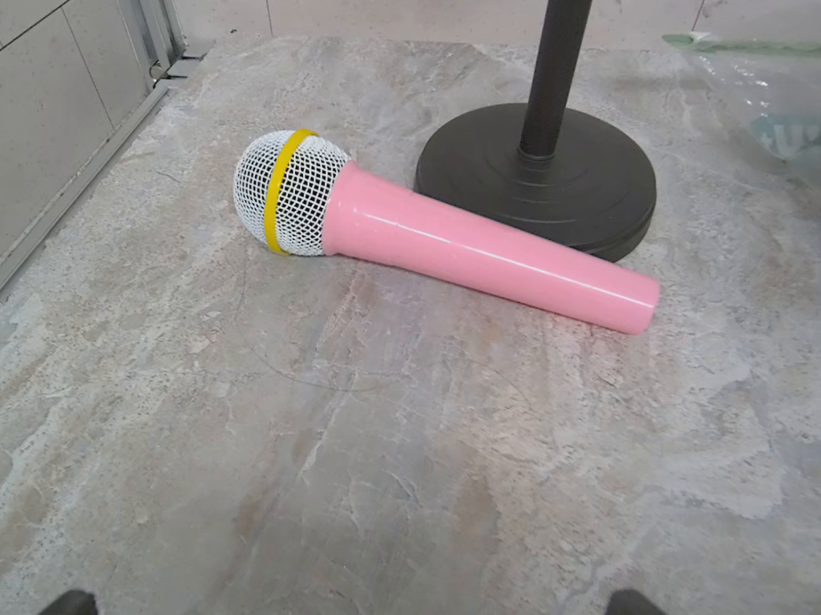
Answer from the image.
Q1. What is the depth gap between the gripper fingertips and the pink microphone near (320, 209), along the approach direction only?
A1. Approximately 14.7 centimeters.

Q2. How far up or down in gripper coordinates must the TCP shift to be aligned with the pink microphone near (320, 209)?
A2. Up by 2.4 centimeters.

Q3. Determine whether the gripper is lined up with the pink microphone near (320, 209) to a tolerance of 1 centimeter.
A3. No.

